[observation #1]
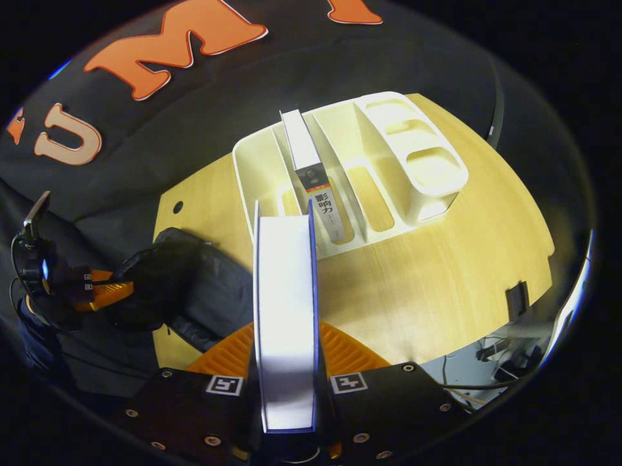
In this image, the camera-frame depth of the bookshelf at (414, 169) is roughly 25.9 centimetres.
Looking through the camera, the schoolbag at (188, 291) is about 41.3 centimetres away.
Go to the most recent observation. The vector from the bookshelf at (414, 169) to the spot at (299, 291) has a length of 25.4 centimetres.
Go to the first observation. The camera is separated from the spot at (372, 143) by 34.4 centimetres.
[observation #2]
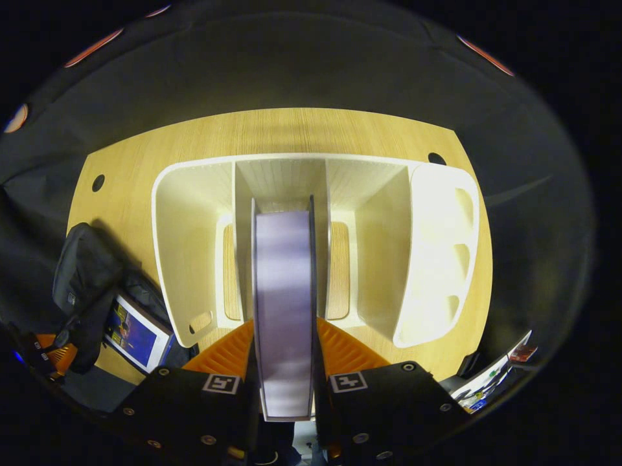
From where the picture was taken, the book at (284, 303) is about 10.4 centimetres away.
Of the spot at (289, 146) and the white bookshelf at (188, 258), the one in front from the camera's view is the white bookshelf at (188, 258).
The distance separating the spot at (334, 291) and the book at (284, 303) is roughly 23.3 centimetres.
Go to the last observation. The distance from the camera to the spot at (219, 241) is 32.0 centimetres.
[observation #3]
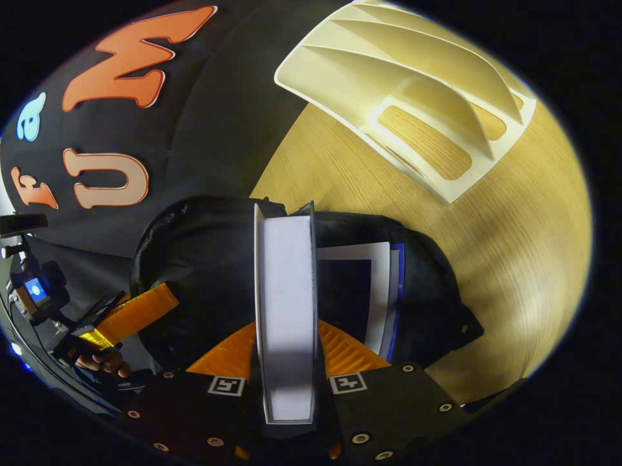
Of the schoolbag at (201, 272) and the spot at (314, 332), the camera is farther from the schoolbag at (201, 272).
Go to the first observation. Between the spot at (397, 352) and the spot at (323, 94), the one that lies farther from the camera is the spot at (323, 94).
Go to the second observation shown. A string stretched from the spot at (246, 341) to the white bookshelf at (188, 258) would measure 17.2 centimetres.
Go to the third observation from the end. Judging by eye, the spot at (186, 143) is 50.7 centimetres from the camera.
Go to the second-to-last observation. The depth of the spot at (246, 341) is 10.3 centimetres.
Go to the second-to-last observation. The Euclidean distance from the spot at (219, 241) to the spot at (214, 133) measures 25.7 centimetres.
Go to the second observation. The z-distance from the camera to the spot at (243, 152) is 34.9 centimetres.
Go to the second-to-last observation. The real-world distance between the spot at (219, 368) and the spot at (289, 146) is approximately 38.4 centimetres.
